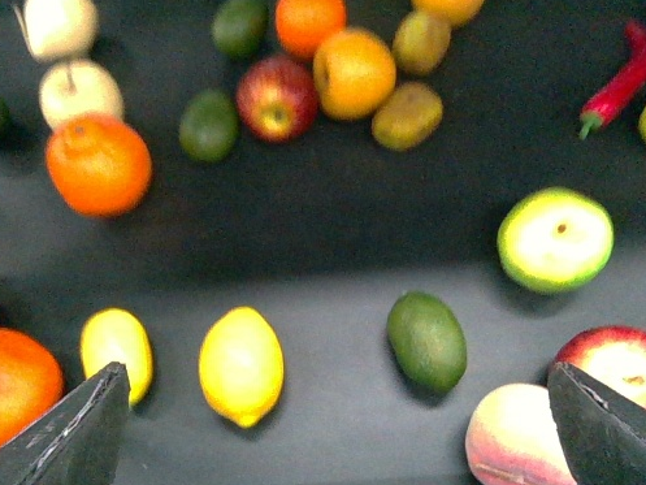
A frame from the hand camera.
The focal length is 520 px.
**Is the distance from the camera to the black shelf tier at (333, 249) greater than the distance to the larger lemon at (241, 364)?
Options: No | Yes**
Yes

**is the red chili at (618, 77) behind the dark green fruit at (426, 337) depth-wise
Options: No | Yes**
Yes

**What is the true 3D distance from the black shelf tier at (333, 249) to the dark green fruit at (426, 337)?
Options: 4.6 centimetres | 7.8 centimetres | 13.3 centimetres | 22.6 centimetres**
13.3 centimetres

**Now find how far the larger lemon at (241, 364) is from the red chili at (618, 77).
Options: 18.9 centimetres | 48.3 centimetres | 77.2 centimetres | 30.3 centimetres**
48.3 centimetres

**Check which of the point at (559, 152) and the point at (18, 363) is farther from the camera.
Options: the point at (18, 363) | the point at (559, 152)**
the point at (559, 152)

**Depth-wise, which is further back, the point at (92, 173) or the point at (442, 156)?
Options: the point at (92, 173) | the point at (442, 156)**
the point at (442, 156)

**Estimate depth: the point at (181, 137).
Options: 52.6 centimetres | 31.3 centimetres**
52.6 centimetres

